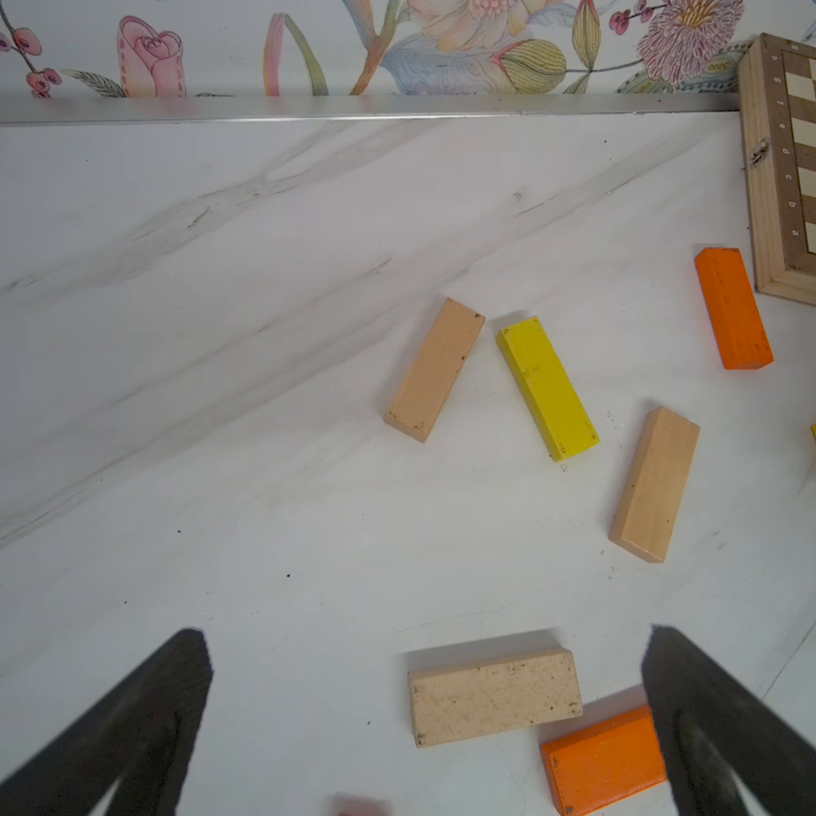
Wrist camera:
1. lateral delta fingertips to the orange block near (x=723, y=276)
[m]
The TCP must translate sideways to align with the orange block near (x=723, y=276), by 0.22 m to the right.
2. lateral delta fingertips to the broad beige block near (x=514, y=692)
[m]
The TCP must translate sideways to align with the broad beige block near (x=514, y=692), by 0.04 m to the right.
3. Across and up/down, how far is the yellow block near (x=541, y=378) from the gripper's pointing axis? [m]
In the end effector's frame, pointing the fingers straight at the yellow block near (x=541, y=378) calls for a shift of 0.07 m to the right and 0.04 m down.
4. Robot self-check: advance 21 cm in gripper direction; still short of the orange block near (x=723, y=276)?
Yes.
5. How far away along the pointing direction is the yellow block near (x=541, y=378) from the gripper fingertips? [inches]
The gripper's remaining advance to be level with the yellow block near (x=541, y=378) is 8 in.
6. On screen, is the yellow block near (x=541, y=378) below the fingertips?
No.
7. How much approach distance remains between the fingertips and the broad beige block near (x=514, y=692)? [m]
The gripper's remaining advance to be level with the broad beige block near (x=514, y=692) is 0.08 m.
